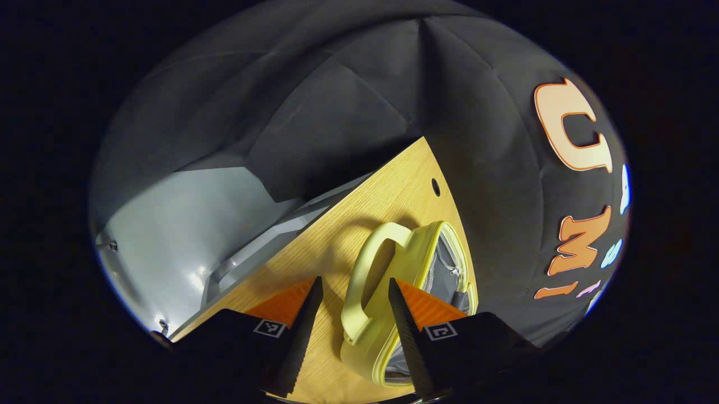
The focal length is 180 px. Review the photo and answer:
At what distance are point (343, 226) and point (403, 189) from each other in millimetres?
176

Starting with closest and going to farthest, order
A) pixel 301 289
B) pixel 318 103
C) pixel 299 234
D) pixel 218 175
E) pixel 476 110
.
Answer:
1. pixel 301 289
2. pixel 299 234
3. pixel 476 110
4. pixel 318 103
5. pixel 218 175

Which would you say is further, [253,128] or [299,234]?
[253,128]

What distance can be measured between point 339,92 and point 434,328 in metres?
0.61

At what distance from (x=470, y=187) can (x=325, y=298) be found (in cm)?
58.3

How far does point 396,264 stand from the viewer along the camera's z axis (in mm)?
208

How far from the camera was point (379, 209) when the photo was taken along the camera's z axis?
255 mm

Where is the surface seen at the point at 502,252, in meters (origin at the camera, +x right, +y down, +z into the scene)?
(0.599, 0.233, 0.547)

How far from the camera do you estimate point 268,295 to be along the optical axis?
0.11 m

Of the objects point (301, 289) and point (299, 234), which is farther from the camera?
point (299, 234)

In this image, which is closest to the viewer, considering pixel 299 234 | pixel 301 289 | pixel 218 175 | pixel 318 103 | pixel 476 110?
pixel 301 289

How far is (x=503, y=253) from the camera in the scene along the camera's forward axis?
54.5cm

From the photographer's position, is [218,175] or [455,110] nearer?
[455,110]

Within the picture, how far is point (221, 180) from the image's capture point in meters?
0.77

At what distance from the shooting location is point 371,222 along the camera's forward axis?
0.769 feet

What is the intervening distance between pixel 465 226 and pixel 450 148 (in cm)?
35.4

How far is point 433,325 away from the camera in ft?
0.21

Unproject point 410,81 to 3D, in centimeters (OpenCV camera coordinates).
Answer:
(15.0, -40.3, 40.3)

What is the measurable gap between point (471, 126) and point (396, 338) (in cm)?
57.5

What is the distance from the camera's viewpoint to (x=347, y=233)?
198mm

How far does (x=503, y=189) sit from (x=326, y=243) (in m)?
0.58

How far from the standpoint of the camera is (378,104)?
0.49 metres

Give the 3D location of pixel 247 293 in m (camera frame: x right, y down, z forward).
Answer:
(-0.086, 0.079, 0.101)
